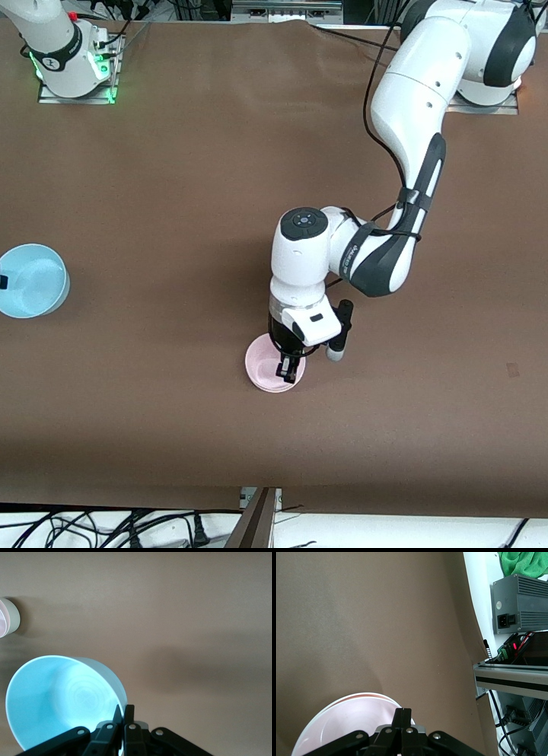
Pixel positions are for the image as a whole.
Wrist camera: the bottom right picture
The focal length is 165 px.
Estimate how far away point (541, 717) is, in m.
0.386
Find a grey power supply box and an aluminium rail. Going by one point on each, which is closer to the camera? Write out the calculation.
Grey power supply box: pixel (522, 603), depth ≈ 34.4 cm
Aluminium rail: pixel (512, 677), depth ≈ 26.3 cm
Depths: 26.3 < 34.4
Answer: aluminium rail
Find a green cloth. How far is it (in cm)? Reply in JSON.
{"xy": [527, 562], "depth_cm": 37.3}
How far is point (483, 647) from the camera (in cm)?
33.9
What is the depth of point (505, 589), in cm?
34.9
